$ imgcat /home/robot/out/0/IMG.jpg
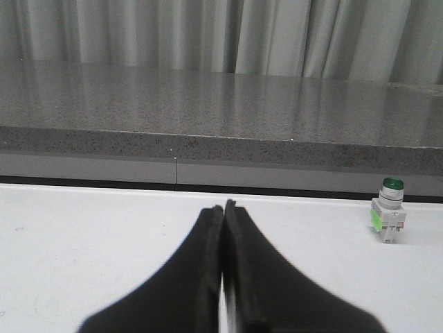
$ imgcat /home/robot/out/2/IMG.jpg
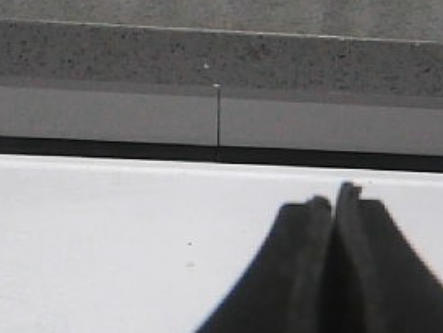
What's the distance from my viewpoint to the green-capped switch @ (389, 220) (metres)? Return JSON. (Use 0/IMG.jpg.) {"value_m": 0.430}
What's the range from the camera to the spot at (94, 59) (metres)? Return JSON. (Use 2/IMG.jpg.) {"value_m": 0.523}
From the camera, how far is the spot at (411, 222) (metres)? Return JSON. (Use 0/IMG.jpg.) {"value_m": 0.495}
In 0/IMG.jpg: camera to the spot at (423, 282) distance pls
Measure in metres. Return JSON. {"value_m": 0.380}
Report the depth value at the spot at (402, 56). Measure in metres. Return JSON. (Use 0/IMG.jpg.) {"value_m": 1.131}
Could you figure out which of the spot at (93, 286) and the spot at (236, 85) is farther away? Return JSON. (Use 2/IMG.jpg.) {"value": "spot at (236, 85)"}
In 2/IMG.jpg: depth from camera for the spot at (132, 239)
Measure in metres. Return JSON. {"value_m": 0.475}
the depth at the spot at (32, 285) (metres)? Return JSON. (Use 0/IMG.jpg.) {"value_m": 0.345}
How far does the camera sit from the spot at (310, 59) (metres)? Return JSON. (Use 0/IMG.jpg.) {"value_m": 1.082}
